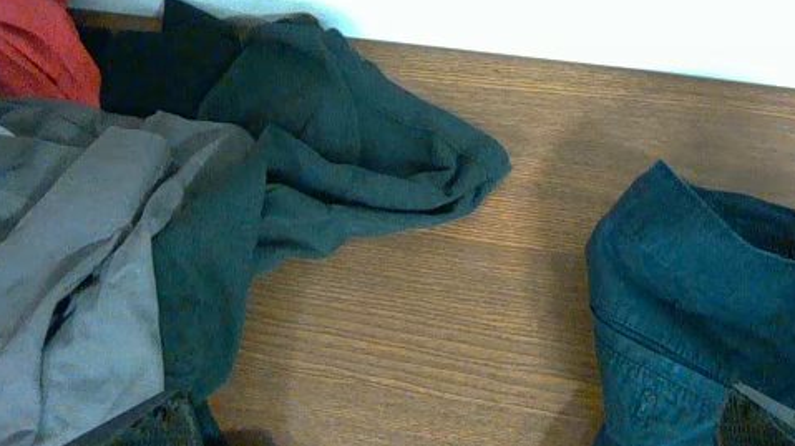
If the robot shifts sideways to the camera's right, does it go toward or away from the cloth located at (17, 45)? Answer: away from
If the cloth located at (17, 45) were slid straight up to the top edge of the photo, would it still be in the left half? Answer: yes
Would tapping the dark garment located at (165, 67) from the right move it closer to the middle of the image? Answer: no
